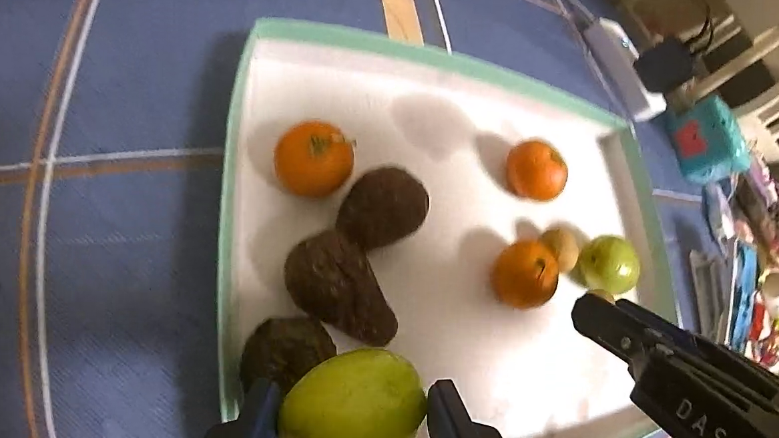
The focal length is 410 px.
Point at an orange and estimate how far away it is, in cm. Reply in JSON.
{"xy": [314, 155], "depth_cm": 16.4}
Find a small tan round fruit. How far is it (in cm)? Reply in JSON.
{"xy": [559, 240], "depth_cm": 20.7}
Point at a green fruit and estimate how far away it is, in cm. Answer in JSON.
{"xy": [350, 417], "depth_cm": 10.1}
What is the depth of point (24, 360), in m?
0.135
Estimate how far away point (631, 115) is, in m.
0.324
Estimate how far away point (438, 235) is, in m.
0.207
